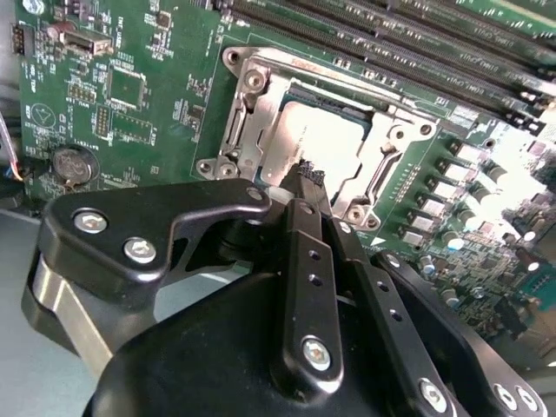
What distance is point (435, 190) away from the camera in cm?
16.9

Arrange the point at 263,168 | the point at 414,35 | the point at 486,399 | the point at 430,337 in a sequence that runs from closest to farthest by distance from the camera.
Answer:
1. the point at 486,399
2. the point at 430,337
3. the point at 414,35
4. the point at 263,168

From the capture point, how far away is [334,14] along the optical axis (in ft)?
0.448

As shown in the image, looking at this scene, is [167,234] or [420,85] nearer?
[167,234]

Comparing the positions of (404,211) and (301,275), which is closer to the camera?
(301,275)

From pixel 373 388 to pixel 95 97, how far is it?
0.556 ft

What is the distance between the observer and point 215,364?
6.2 cm

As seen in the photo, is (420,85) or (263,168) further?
(263,168)

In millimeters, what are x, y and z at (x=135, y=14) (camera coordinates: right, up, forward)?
(-60, 82, 145)

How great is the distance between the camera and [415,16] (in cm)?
13.5

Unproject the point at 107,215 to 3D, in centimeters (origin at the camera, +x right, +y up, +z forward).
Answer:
(-3.8, -0.2, 7.6)

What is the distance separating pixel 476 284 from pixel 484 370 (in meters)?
0.140

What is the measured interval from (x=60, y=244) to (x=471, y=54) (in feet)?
0.524

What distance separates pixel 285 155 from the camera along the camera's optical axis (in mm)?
164

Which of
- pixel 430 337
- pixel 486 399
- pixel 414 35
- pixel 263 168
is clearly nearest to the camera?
pixel 486 399

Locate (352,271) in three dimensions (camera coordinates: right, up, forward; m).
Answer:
(0.022, -0.019, 0.101)

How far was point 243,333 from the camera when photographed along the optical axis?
0.070m

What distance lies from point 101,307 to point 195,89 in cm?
11.8

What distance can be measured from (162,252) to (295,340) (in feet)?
0.110

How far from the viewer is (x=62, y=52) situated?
0.156 metres

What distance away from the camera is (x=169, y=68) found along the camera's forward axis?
0.510 feet

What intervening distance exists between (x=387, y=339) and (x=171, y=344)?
0.046 metres

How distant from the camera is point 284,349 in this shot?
6.3 centimetres
